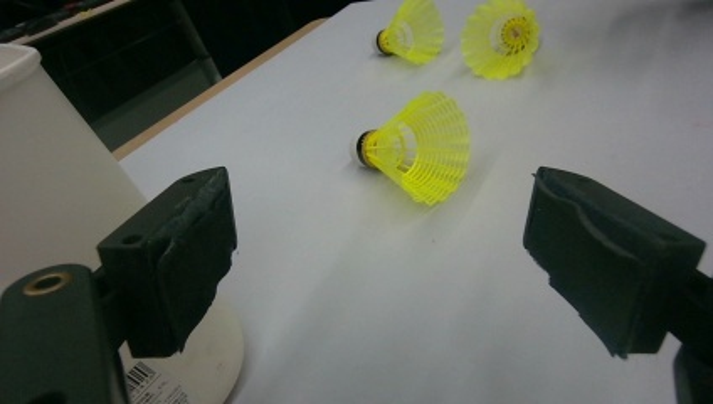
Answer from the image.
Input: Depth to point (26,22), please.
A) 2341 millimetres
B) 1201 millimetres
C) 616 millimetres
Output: B)
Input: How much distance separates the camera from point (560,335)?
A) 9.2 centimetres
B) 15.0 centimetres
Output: B)
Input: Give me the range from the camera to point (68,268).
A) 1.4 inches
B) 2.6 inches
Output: B)
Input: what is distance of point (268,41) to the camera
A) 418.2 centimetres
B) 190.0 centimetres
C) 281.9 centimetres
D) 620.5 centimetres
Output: B)
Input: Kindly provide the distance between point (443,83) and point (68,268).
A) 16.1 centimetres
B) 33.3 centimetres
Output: B)
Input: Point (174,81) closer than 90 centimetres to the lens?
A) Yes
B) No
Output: B)
